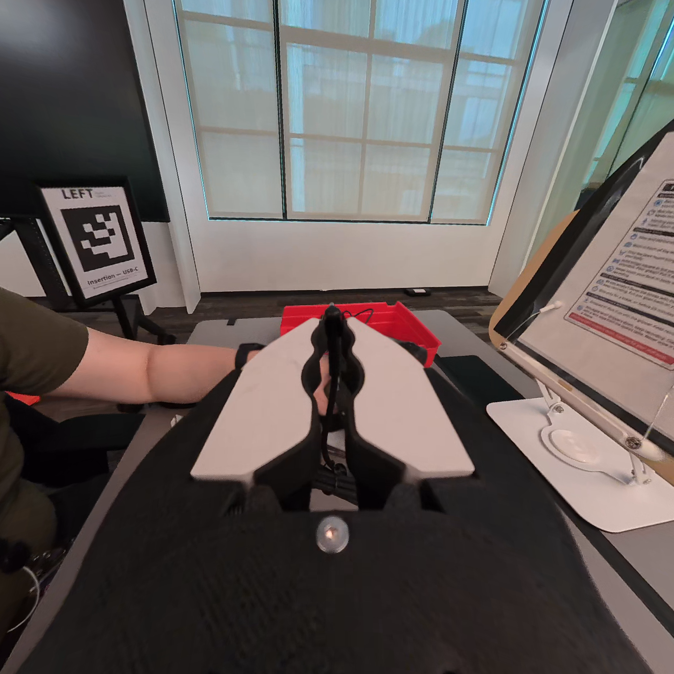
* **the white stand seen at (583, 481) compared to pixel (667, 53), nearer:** white stand seen at (583, 481)
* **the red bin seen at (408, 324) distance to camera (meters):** 0.641
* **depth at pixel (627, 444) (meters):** 0.285
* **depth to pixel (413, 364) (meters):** 0.098
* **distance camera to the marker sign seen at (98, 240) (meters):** 0.756
